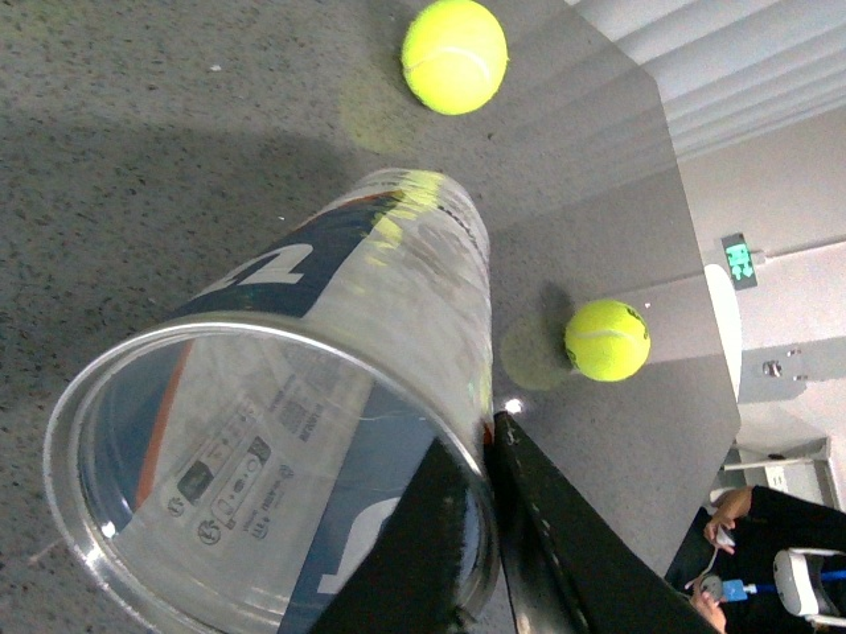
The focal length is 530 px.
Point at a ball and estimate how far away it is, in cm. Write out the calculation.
Pixel: (454, 46)
Edge pixels: (402, 57), (506, 57)
Apparent span = 506 - 402 = 104 px
True span ≈ 6.5 cm
Distance = focal length × true span / apparent span = 530 × 6.5 / 104 = 33.1 cm
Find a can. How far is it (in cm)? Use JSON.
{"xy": [233, 455], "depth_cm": 14.0}
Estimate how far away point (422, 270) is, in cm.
11.6
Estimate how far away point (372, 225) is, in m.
0.125
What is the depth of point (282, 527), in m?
0.136
